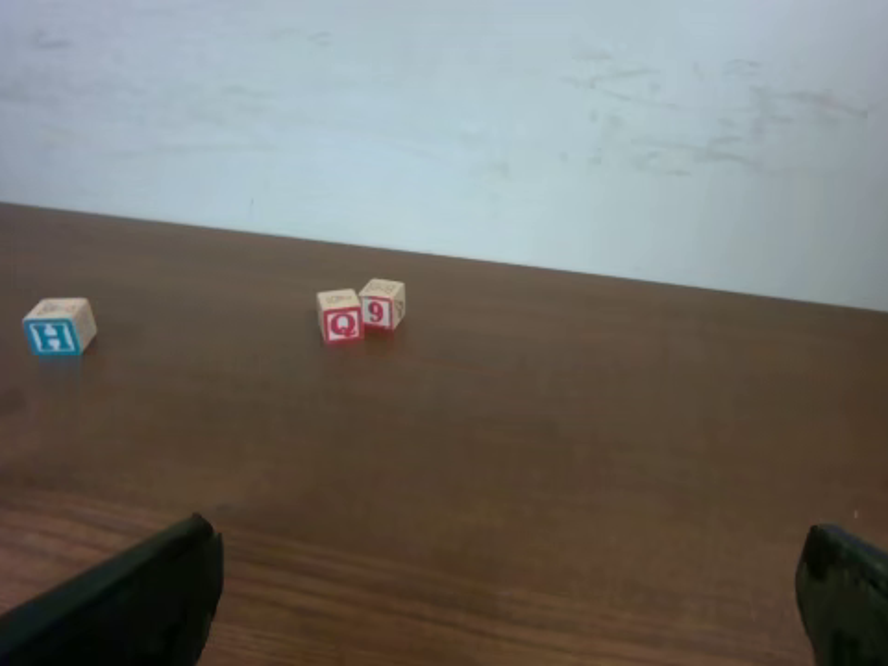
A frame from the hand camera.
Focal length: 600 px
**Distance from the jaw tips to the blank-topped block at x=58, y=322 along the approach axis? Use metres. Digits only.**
0.301

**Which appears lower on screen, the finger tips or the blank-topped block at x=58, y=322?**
the finger tips

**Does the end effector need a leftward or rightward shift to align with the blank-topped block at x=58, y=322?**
left

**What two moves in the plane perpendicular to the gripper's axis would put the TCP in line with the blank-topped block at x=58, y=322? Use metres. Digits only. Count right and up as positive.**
[-0.312, -0.094]

